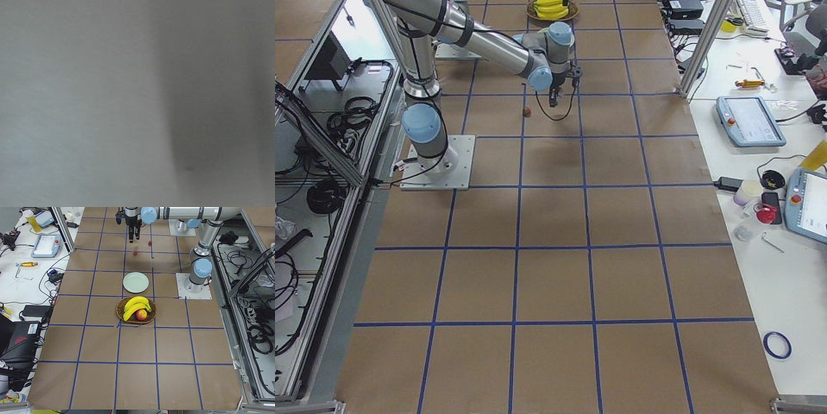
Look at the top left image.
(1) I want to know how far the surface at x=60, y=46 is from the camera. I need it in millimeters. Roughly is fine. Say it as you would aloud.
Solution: one hundred ninety-seven millimetres
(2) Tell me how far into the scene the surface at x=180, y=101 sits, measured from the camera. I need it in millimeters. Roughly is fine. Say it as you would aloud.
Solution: two hundred millimetres
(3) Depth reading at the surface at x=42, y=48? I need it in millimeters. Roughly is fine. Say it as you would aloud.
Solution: one hundred ninety-eight millimetres
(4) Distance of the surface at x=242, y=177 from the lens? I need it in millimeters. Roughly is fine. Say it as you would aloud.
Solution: two hundred six millimetres
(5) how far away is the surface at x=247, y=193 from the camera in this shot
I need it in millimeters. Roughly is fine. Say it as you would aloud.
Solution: two hundred eight millimetres
